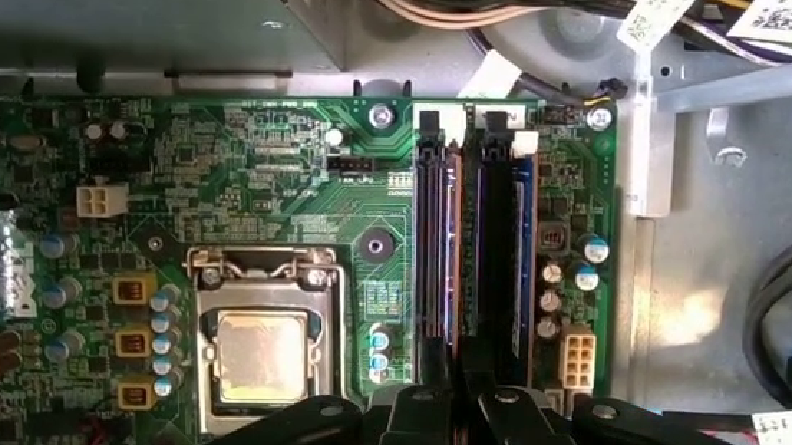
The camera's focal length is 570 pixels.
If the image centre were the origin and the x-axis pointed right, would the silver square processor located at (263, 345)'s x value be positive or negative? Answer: Negative
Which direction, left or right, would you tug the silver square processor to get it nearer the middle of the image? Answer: Right
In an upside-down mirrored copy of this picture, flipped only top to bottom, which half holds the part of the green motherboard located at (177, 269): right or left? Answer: Left
